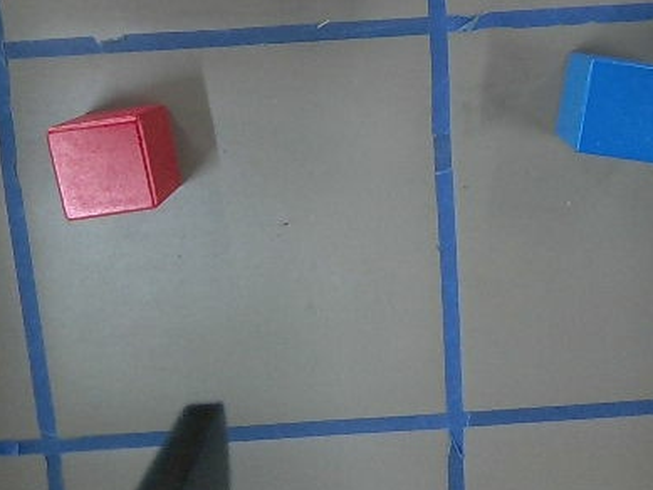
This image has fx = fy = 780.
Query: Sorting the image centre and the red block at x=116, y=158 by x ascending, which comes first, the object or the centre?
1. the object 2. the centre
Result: 1
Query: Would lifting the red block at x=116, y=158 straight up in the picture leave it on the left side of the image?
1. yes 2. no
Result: 1
